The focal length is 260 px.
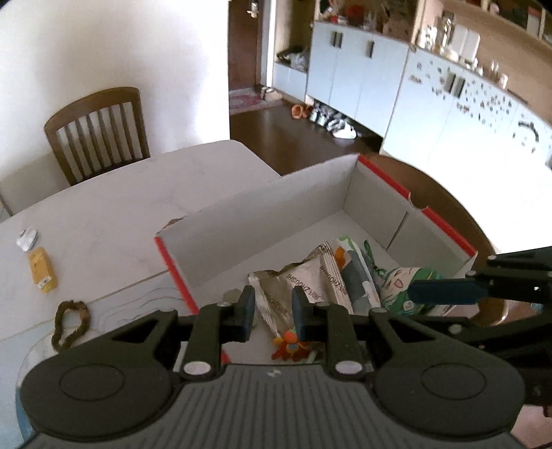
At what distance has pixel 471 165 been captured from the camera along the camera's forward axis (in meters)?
1.281

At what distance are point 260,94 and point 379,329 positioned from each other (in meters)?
2.965

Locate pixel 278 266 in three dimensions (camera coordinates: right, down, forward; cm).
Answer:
(0.6, 4.8, 33.6)

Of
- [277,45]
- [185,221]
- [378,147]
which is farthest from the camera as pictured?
[277,45]

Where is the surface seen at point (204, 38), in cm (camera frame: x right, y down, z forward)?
(-30.7, -85.0, 88.2)

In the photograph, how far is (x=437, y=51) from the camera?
1.156 metres

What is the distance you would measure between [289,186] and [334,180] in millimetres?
80

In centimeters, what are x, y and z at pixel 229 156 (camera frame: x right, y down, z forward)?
(-8.8, -14.8, 50.2)

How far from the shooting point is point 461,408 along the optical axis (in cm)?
3.3

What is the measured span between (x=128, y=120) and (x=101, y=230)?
2.671 feet

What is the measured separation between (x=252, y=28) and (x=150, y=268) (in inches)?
118.33

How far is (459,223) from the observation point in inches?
15.97

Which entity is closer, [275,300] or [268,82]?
[275,300]

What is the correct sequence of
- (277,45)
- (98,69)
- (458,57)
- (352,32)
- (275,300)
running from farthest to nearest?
1. (277,45)
2. (352,32)
3. (458,57)
4. (98,69)
5. (275,300)

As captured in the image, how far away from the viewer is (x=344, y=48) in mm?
1697

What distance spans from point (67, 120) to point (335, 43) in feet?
6.717

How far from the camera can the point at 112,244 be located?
1.122 feet

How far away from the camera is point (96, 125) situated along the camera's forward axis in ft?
2.844

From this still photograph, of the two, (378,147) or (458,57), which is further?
(378,147)

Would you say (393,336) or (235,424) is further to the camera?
(393,336)

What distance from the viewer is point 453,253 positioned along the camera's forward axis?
10.11 inches

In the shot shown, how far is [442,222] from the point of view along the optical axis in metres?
0.261

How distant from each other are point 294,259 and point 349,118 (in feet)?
7.057
